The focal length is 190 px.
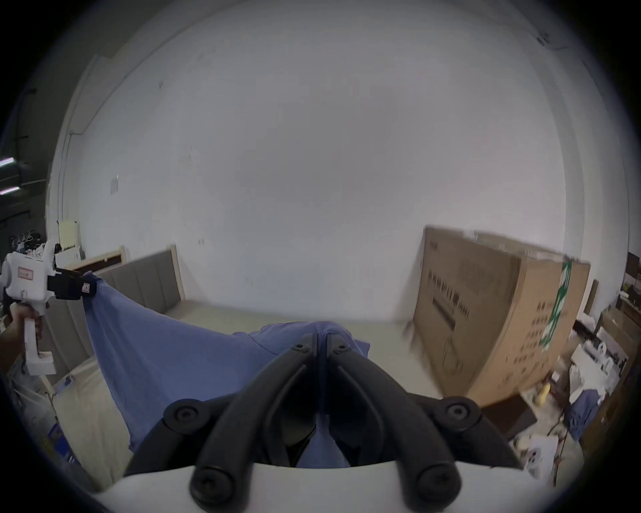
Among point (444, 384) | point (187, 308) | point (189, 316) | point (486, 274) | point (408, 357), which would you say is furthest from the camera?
point (187, 308)

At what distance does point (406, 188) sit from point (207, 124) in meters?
1.19

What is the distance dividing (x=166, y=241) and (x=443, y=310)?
65.04 inches

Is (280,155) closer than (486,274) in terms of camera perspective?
No

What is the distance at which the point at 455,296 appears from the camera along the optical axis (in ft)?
1.73

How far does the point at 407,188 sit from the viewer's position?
798 millimetres

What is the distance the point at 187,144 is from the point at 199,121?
16.7 centimetres

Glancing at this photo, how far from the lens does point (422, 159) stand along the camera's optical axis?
747 millimetres

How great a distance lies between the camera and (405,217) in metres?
0.83

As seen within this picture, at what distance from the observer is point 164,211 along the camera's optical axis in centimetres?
101.1

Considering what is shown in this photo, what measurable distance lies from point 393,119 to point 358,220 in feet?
1.77

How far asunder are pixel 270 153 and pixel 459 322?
107.1 cm

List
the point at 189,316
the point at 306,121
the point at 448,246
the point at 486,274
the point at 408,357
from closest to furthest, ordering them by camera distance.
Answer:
the point at 486,274
the point at 448,246
the point at 408,357
the point at 306,121
the point at 189,316

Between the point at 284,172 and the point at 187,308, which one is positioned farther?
the point at 187,308

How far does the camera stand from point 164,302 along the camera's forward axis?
92.3 cm

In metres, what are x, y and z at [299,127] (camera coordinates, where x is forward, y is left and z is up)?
(0.794, 0.101, 0.638)

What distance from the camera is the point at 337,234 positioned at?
0.90 meters

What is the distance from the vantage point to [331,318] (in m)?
1.00

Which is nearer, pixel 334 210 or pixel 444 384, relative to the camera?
pixel 444 384

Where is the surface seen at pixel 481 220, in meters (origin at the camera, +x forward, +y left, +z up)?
(0.762, -0.856, 0.192)

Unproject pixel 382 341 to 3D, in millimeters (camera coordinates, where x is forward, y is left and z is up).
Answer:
(772, -280, -381)

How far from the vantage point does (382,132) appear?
74.5 centimetres

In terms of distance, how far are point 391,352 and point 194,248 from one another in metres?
1.25
